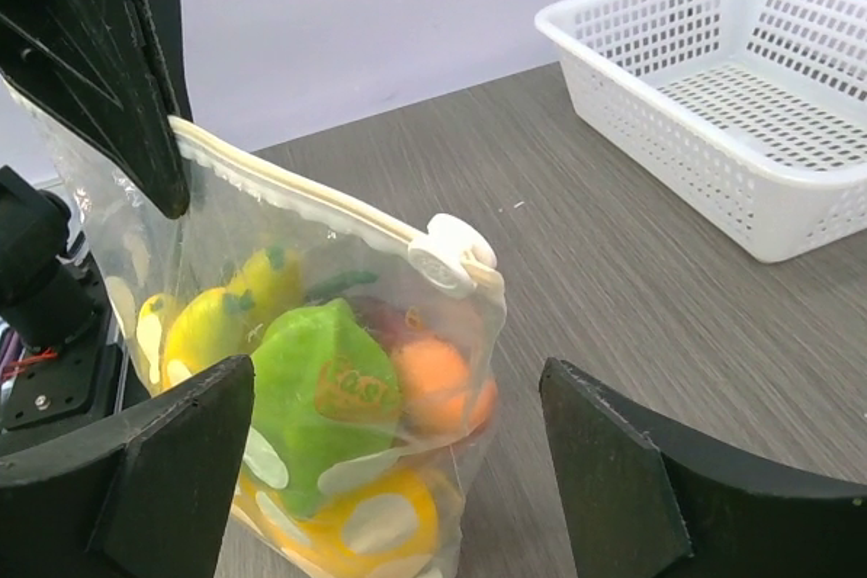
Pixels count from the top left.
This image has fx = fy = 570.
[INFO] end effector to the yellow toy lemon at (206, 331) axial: 0.038 m.
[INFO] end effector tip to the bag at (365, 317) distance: 0.027 m.
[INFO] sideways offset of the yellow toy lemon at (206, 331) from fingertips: Left by 0.066 m.
